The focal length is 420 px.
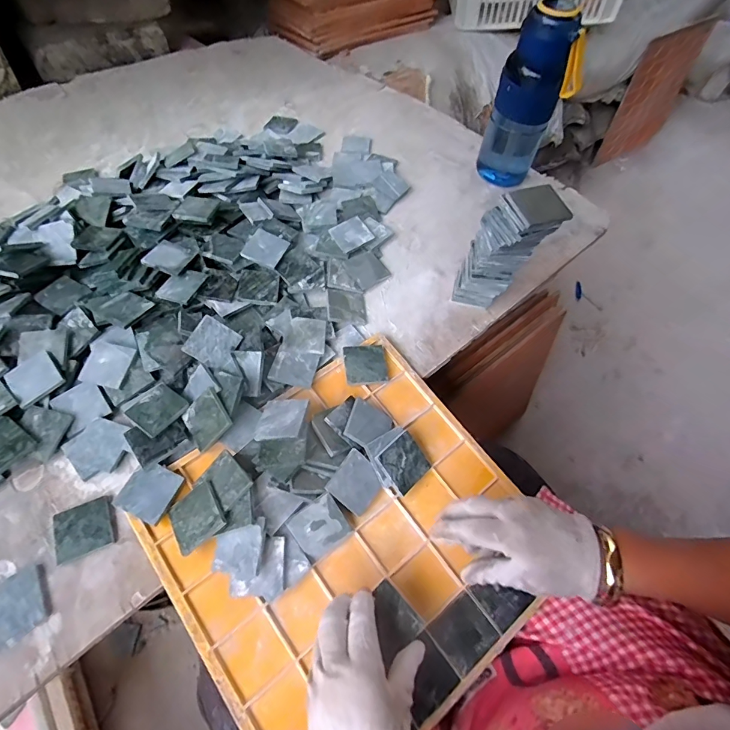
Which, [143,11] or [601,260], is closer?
[143,11]

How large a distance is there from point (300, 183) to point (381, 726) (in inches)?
24.40

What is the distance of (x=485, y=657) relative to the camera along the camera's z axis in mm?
377

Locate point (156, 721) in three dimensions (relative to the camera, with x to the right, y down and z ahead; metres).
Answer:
(-0.356, 0.610, 0.713)

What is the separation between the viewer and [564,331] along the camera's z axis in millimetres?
1129

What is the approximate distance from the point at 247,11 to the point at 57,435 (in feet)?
4.027

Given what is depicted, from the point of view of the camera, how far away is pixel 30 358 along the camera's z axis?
0.463 meters

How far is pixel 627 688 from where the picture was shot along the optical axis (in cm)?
33.3

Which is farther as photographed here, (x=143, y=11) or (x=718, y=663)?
(x=143, y=11)

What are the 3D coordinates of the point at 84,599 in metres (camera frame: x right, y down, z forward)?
(-0.257, 0.214, 0.382)

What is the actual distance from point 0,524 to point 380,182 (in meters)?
0.617

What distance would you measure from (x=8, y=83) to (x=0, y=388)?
0.672m

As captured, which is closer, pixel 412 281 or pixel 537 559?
pixel 537 559

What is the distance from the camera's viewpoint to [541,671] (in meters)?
0.383

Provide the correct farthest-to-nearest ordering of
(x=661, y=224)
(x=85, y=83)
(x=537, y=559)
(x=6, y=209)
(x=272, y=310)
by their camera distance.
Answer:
(x=661, y=224) > (x=85, y=83) > (x=6, y=209) > (x=272, y=310) > (x=537, y=559)

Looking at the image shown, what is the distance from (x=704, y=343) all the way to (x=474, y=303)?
1147 mm

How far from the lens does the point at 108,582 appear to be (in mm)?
389

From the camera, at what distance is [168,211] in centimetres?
55.3

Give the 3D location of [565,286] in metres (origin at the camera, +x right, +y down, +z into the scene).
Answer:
(0.577, -0.227, 1.200)

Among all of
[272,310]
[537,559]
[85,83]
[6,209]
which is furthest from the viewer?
[85,83]

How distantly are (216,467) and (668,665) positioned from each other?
433 mm

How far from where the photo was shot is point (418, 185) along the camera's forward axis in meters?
0.661

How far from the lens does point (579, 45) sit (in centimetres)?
49.3
